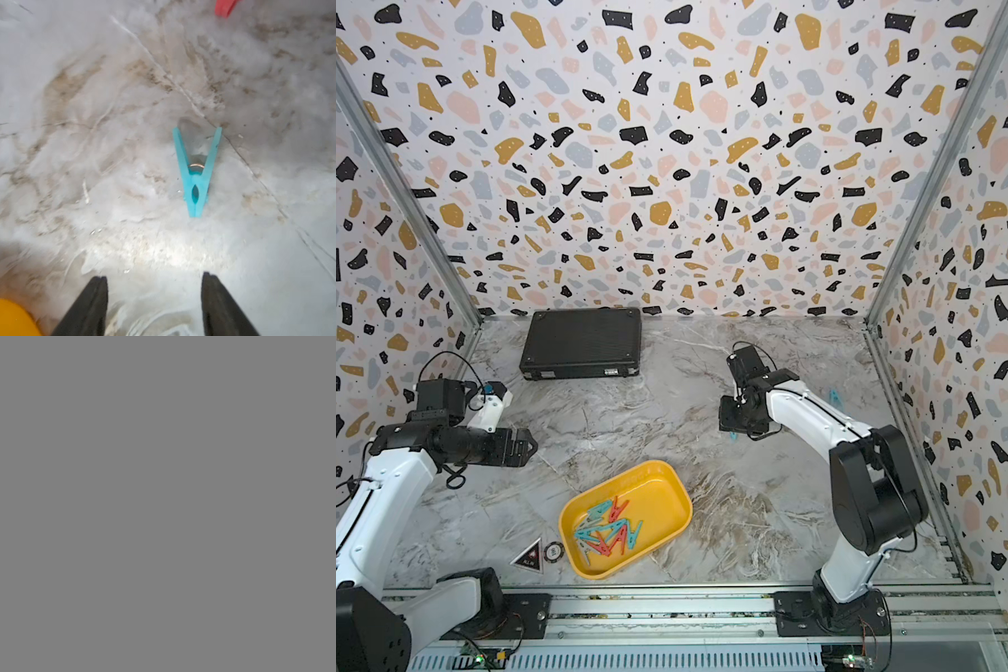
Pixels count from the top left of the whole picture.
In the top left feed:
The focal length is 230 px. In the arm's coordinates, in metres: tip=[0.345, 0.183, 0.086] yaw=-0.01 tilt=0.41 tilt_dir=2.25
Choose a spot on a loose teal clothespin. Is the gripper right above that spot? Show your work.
Loose teal clothespin: at (198, 170)
Spot straight below the gripper: (183, 219)
Offset right in the image ≈ 0.010 m
Offset up in the image ≈ 0.034 m
Image right, in the arm's axes = (cos(yaw), sin(yaw)) = (cos(-0.01), sin(-0.01)) = (1.000, -0.010)
Image up, in the arm's axes = (-sin(yaw), cos(yaw)) = (0.010, 1.000)
Move = offset right × image right + offset up × image up = 0.010 × (1.000, -0.010) + 0.034 × (0.010, 1.000) = (0.010, 0.034) m
New position = tip + move = (0.345, 0.183) + (0.010, 0.034) = (0.355, 0.217) m
Length of the move = √(0.010² + 0.034²) = 0.035 m
Lined up (within 0.02 m)? 0.035 ≥ 0.02, so no
